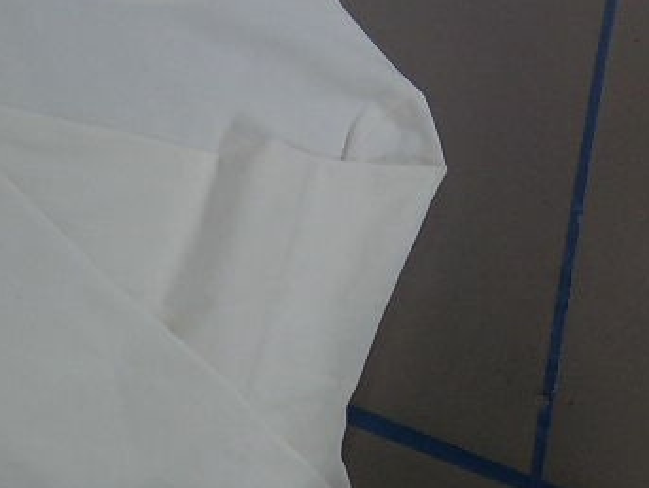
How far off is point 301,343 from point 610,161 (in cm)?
29.2

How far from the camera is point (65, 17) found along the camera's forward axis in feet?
1.22

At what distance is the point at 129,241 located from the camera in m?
0.37

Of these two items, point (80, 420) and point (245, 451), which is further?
point (245, 451)

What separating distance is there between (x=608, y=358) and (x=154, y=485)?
328 mm

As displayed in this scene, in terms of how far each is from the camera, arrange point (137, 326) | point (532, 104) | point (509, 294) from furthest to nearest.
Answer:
point (532, 104)
point (509, 294)
point (137, 326)

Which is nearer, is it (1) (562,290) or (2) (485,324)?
(2) (485,324)

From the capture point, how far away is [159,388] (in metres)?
0.36

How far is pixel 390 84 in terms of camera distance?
1.599 ft

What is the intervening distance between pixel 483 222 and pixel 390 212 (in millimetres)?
75

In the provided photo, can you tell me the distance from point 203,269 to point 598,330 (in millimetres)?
290

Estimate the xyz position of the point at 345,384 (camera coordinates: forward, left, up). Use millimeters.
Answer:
(422, -10, -68)

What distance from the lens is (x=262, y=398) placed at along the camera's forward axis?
1.284ft

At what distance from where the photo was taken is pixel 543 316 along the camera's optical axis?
535 millimetres

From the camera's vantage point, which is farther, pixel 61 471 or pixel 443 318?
pixel 443 318

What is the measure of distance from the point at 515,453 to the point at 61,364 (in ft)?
0.90

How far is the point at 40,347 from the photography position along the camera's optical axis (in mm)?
337

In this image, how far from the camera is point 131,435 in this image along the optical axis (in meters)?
0.35

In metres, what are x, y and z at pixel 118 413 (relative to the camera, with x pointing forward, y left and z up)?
(0.350, 0.084, -0.069)

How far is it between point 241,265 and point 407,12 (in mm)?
192

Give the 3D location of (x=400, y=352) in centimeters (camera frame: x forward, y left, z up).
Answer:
(45.9, -3.9, -5.7)

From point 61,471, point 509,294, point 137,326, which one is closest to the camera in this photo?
point 61,471

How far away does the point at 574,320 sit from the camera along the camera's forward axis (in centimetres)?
55.0
